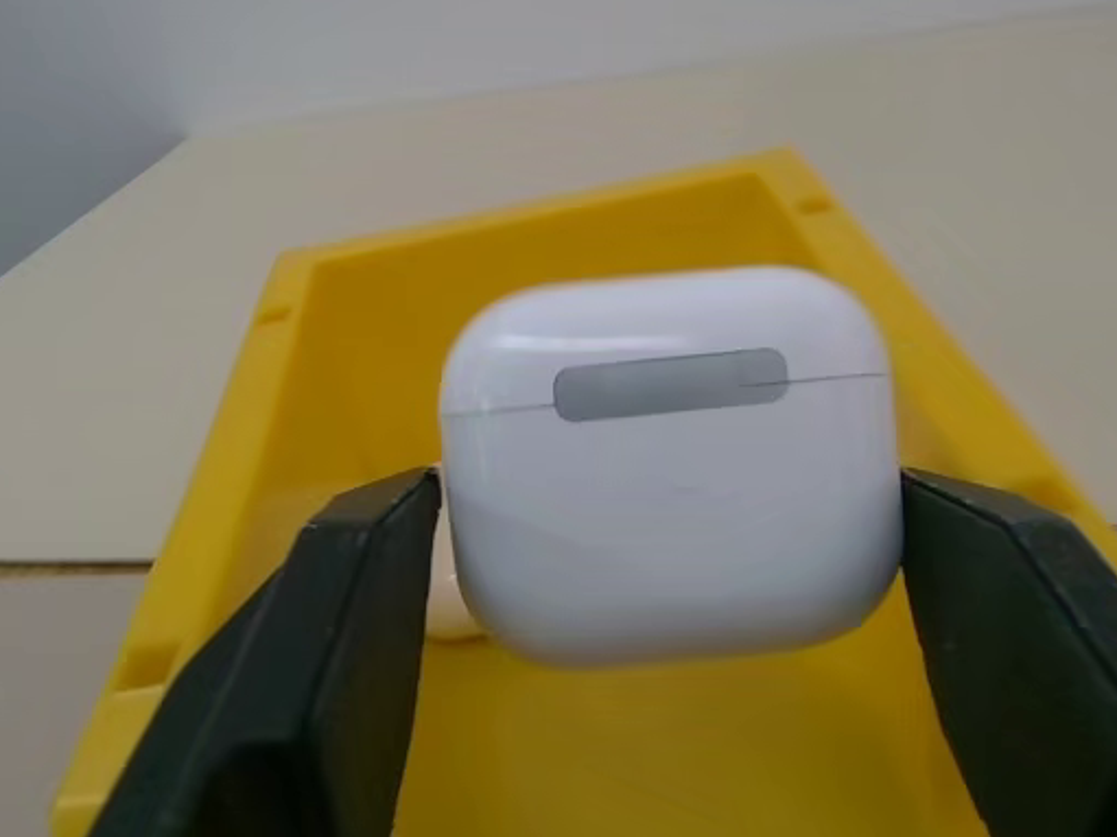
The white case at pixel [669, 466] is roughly 5 centimeters across.
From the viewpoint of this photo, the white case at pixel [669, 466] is 9 centimeters away.
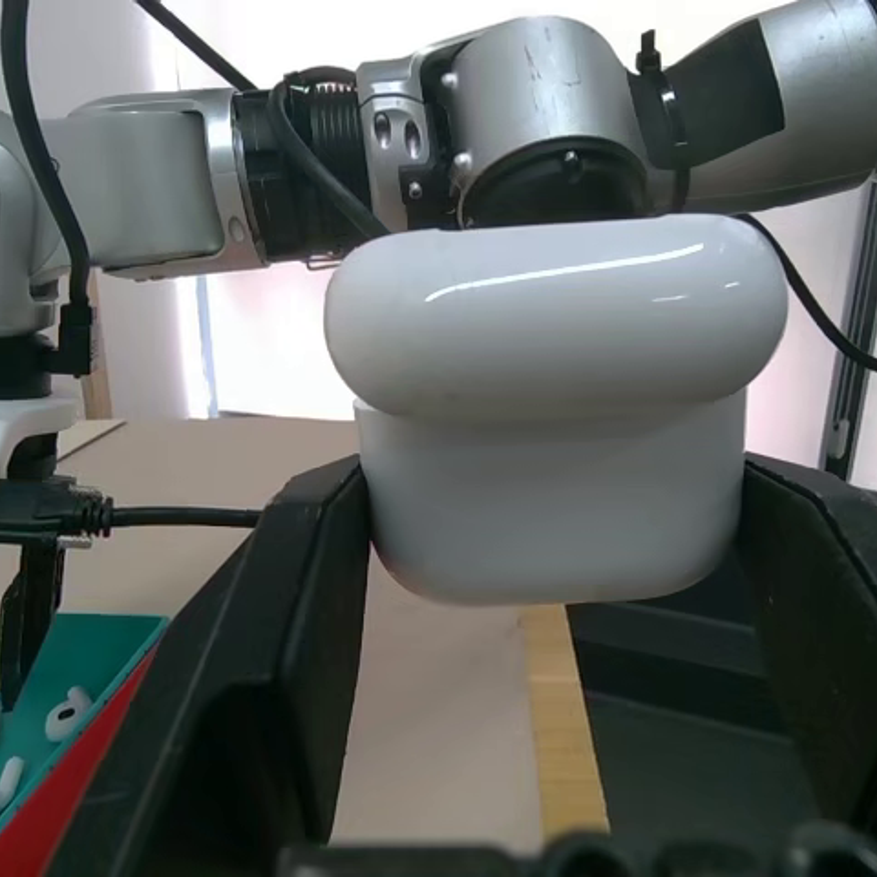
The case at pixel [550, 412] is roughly 5 centimeters across.
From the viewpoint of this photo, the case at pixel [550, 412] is 8 centimeters away.
